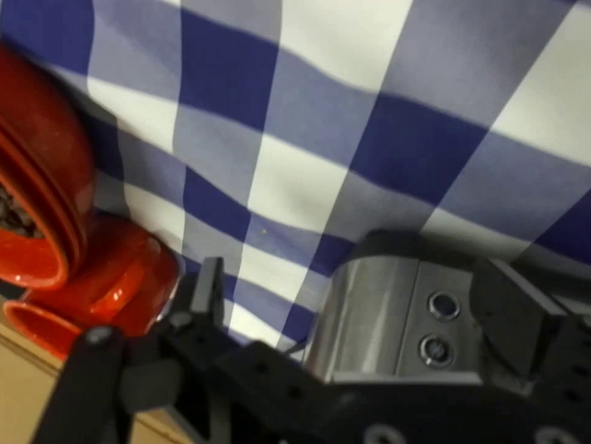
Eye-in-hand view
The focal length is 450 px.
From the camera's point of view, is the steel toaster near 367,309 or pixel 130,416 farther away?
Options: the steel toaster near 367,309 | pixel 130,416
the steel toaster near 367,309
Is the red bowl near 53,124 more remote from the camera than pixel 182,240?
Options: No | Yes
No
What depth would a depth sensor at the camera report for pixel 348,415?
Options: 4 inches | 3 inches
3 inches
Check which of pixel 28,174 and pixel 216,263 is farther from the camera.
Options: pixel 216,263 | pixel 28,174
pixel 28,174
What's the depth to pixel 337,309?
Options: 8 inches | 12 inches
8 inches
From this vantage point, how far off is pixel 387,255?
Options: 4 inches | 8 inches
8 inches
